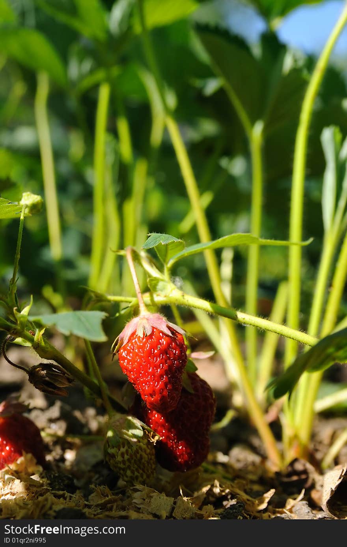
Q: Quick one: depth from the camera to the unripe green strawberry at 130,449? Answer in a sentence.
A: The depth of the unripe green strawberry at 130,449 is 27.8 centimeters.
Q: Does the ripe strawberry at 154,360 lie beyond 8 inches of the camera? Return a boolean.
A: true
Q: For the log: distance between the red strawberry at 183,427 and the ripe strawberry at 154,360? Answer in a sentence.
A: distance from the red strawberry at 183,427 to the ripe strawberry at 154,360 is roughly 3.7 centimeters
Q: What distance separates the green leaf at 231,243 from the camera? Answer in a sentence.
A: Along the camera's viewing axis, the green leaf at 231,243 is 26.8 centimeters out.
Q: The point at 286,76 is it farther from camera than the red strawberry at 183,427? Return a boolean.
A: true
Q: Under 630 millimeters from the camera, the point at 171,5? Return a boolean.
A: true
